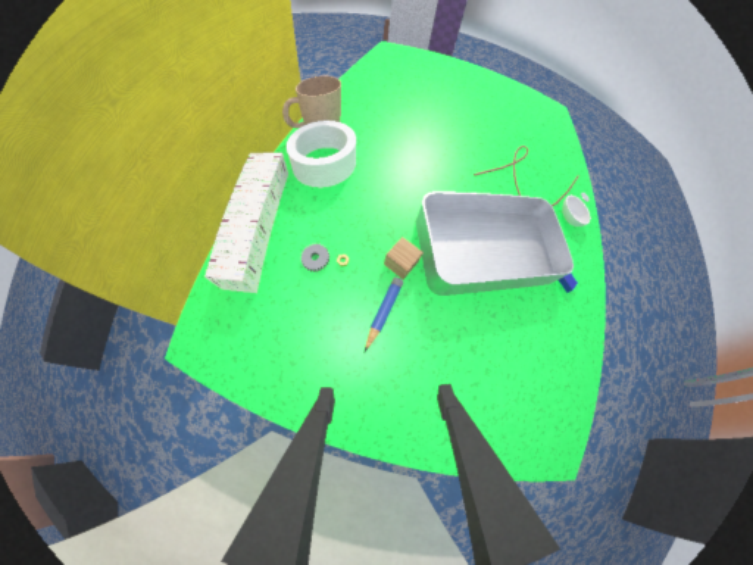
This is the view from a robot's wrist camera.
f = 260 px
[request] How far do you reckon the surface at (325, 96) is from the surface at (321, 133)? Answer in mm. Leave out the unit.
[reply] 60
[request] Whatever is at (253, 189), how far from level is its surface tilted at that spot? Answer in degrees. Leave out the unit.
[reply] 0
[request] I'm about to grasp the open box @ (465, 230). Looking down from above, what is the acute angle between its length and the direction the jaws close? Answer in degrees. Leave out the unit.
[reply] 5
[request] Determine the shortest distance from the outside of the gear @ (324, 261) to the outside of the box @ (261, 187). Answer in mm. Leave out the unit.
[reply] 51
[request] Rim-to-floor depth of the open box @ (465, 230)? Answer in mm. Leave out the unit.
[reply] 45
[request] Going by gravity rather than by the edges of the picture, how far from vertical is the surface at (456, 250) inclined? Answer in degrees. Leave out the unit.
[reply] 90
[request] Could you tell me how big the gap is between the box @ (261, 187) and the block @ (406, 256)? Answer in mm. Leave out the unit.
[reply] 153
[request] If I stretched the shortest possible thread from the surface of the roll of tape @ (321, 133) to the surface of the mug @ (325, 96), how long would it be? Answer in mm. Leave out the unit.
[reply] 11
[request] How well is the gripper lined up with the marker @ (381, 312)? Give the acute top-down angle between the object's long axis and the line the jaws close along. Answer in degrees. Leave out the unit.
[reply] 64
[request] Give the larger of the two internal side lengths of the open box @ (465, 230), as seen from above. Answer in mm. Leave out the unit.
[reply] 208
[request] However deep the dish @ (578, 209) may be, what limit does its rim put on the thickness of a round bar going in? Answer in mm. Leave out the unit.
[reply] 56
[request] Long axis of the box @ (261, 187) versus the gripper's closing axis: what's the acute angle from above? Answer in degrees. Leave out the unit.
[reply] 85
